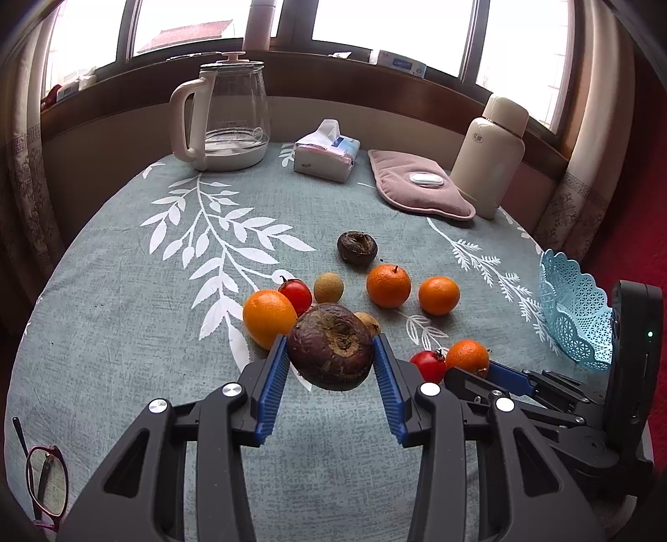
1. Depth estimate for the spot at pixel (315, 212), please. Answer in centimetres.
Maybe 31.3 cm.
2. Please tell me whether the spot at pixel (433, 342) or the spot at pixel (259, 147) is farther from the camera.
I think the spot at pixel (259, 147).
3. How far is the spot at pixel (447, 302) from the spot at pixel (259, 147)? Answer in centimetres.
~38.0 cm
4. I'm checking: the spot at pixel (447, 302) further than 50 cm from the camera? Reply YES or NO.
NO
